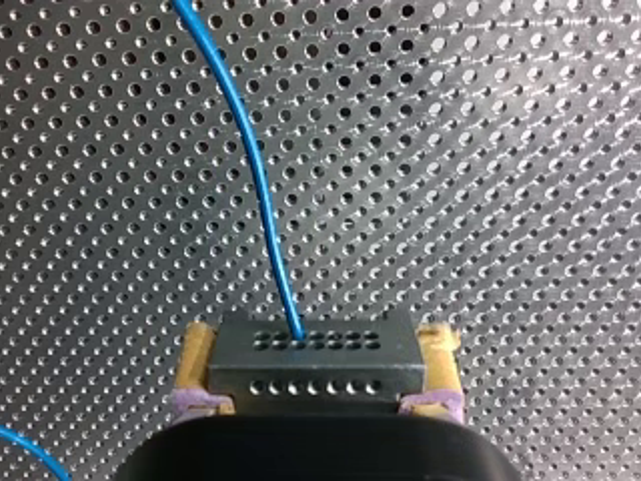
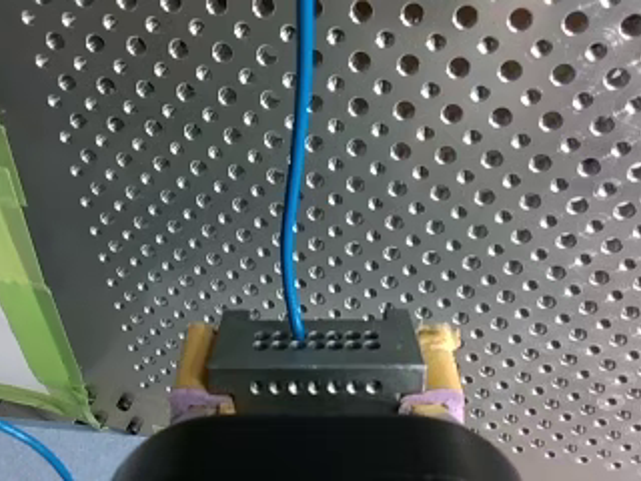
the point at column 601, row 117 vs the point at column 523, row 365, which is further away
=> The point at column 523, row 365
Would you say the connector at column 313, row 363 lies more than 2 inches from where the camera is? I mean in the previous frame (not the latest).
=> Yes
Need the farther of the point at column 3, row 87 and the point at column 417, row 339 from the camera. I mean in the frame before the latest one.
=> The point at column 3, row 87
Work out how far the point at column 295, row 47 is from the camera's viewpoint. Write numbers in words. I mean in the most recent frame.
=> Ten inches
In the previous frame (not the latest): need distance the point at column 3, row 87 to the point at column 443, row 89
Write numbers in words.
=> Twelve inches
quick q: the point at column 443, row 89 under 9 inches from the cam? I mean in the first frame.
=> No
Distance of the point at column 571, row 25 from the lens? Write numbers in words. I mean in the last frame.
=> Nine inches
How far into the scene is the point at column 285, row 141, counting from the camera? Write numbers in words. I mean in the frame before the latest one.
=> Sixteen inches
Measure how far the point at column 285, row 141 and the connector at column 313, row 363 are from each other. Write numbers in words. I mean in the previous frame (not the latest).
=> Thirteen inches
